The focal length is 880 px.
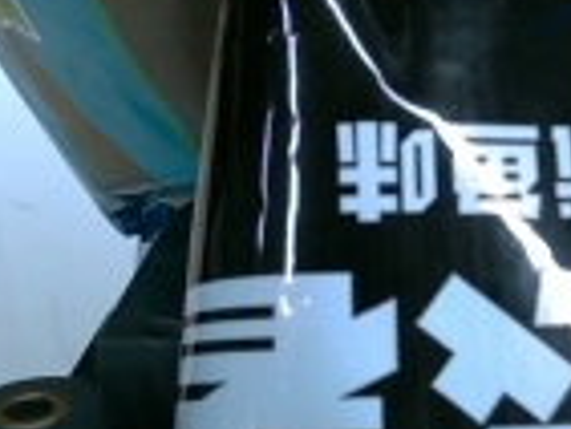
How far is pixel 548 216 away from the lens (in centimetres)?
6.3

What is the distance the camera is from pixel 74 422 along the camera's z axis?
2.75 inches

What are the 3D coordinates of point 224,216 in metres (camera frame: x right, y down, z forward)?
(-0.004, 0.000, 0.067)

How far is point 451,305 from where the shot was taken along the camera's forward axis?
0.062 meters

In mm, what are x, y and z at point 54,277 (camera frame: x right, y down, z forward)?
(-65, 18, 261)

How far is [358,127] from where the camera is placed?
2.54 inches

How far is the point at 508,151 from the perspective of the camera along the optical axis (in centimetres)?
6.4

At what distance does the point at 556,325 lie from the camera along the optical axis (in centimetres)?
6.2

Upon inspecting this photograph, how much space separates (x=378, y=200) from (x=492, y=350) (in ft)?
0.044

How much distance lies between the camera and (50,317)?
0.256m

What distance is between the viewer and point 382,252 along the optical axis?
0.063 meters

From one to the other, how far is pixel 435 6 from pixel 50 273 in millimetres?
213

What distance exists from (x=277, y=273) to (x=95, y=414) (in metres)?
0.019

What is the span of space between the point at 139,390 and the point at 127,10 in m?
0.034

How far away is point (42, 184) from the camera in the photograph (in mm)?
271

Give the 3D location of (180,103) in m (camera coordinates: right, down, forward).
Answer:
(-0.010, -0.011, 0.088)

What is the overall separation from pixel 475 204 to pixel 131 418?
34 mm
